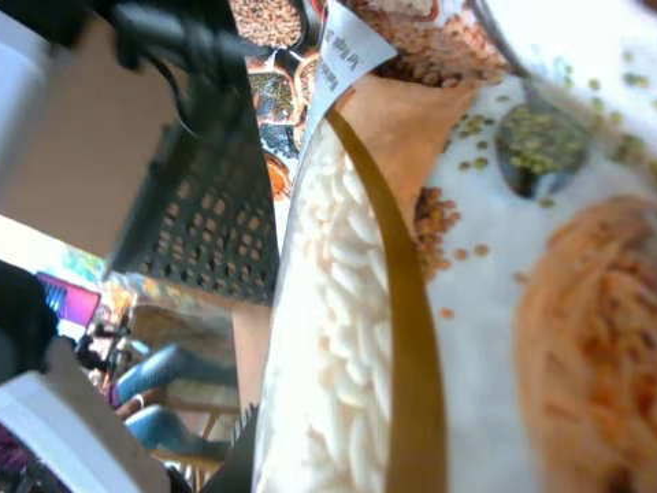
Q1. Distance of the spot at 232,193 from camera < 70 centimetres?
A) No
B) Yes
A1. B

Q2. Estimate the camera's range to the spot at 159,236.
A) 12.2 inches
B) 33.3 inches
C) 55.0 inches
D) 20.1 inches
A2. D

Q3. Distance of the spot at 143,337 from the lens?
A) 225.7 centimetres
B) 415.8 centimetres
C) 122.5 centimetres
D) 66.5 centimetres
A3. A

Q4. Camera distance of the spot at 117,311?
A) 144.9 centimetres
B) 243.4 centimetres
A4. B

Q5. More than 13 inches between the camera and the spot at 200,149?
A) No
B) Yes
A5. B

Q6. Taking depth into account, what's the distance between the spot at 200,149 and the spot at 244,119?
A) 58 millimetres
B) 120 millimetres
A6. A

